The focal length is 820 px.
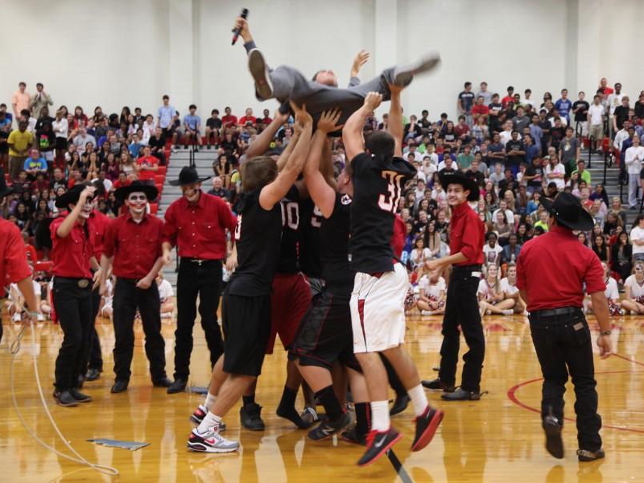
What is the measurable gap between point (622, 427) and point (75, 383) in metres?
4.81

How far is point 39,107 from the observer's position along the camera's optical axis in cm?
2412

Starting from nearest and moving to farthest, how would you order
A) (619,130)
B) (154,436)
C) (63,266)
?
(154,436), (63,266), (619,130)

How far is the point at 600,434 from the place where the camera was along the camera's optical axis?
20.4 ft

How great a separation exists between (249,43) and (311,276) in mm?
1933

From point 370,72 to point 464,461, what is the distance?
21630 millimetres

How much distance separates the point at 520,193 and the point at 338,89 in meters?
13.6

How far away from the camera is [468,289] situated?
7.39 meters

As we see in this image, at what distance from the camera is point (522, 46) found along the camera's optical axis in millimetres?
26090

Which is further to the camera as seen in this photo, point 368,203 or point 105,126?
point 105,126

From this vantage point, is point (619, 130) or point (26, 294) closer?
point (26, 294)

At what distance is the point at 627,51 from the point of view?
2594cm

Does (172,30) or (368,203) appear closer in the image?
(368,203)

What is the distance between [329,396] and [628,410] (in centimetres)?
284

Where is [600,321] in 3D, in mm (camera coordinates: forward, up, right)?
(5522, -542, 1883)

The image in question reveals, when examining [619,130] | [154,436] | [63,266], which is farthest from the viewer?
[619,130]

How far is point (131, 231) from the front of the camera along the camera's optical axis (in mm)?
8062

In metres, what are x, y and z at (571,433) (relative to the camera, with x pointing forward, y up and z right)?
(6.23, -1.47, 1.90)

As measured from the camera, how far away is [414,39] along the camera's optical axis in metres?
25.8

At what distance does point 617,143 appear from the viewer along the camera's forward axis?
2177cm

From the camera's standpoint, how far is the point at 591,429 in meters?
5.51

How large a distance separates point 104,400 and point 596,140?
1902 centimetres

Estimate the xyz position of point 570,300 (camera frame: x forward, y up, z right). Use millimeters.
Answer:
(5509, -399, 1676)
